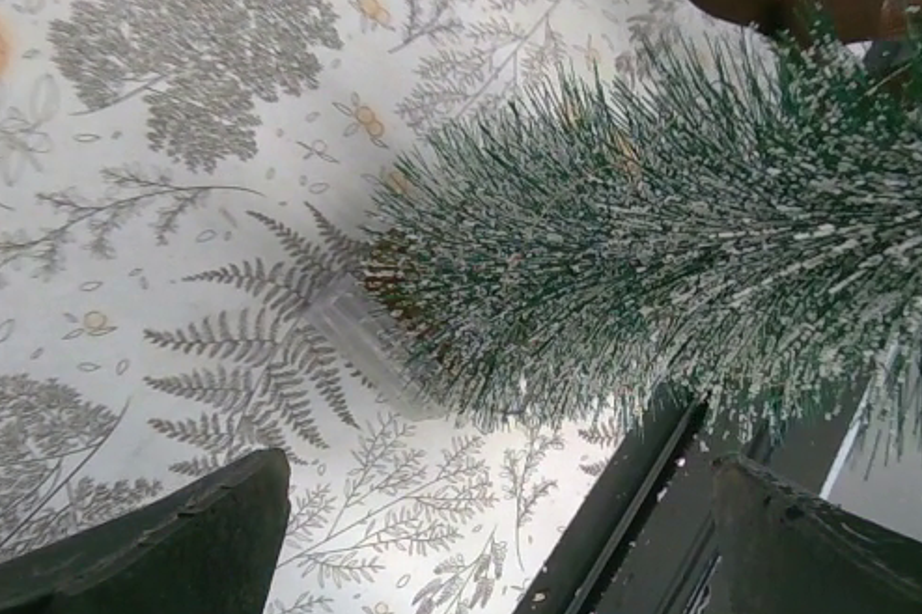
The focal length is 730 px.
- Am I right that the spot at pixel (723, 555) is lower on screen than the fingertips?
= yes
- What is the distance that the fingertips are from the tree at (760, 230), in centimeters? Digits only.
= 9
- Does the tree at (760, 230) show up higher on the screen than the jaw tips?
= yes
